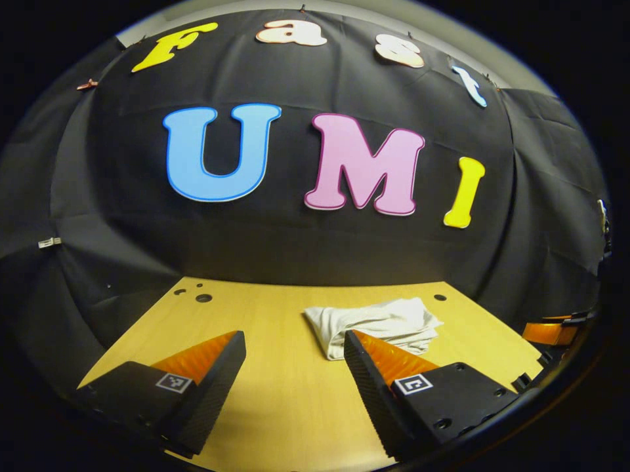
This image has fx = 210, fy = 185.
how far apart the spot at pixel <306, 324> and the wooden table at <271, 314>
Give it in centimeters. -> ~10.5 centimeters
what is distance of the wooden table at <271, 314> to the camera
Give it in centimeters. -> ~53.8 centimeters
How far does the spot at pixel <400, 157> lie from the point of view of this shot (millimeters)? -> ~534 millimeters
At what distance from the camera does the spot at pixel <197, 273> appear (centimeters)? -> ~65.1 centimeters
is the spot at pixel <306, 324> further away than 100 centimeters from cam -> no
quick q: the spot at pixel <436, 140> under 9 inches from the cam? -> no
